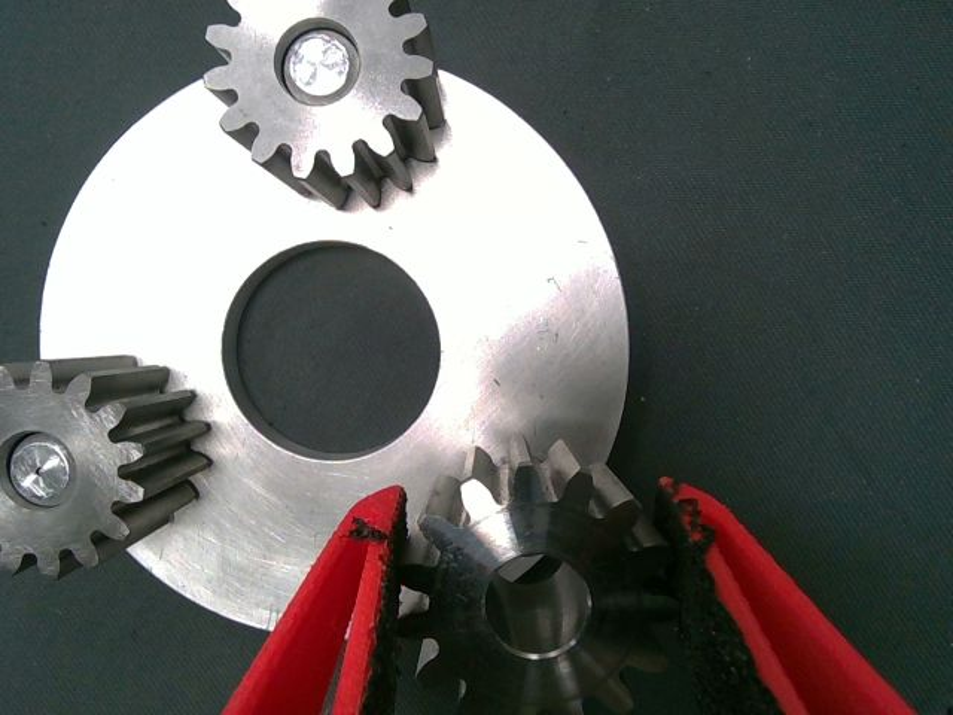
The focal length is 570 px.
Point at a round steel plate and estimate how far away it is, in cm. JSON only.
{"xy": [498, 234], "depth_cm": 13.1}
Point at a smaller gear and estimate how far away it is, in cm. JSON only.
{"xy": [571, 574], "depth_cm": 8.8}
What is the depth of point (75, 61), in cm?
13.8
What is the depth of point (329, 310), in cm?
13.8
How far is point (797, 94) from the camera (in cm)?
13.8
